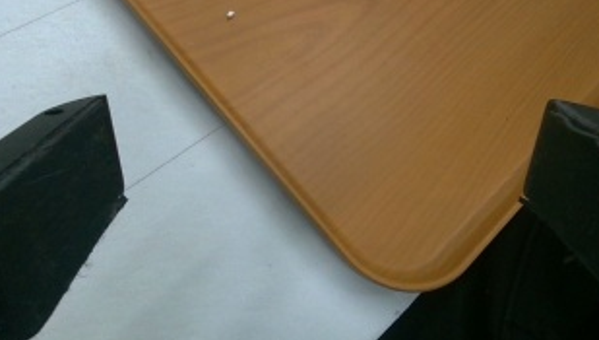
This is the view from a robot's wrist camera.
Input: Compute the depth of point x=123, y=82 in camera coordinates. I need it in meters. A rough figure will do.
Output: The depth is 0.18m.
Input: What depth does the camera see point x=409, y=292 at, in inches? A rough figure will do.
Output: The camera is 6in from point x=409, y=292.
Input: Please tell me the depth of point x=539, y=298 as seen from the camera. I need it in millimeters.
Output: The camera is 177mm from point x=539, y=298.
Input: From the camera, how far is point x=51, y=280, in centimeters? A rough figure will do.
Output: It's about 7cm away.
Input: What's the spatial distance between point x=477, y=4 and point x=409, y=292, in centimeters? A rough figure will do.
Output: Roughly 17cm in a straight line.
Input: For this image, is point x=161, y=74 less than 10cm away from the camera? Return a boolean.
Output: False
